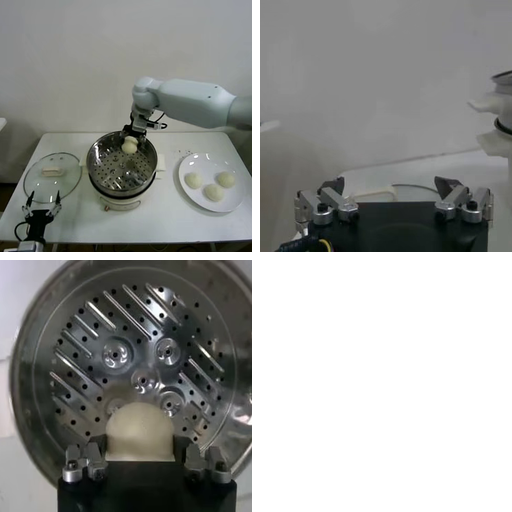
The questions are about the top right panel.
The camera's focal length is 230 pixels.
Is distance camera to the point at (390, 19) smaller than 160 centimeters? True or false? true
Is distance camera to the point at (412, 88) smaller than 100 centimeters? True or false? true
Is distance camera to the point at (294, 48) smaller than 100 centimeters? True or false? true
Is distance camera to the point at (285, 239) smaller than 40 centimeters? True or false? false
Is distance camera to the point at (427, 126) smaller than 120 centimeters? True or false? true
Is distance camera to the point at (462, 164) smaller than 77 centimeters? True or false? true
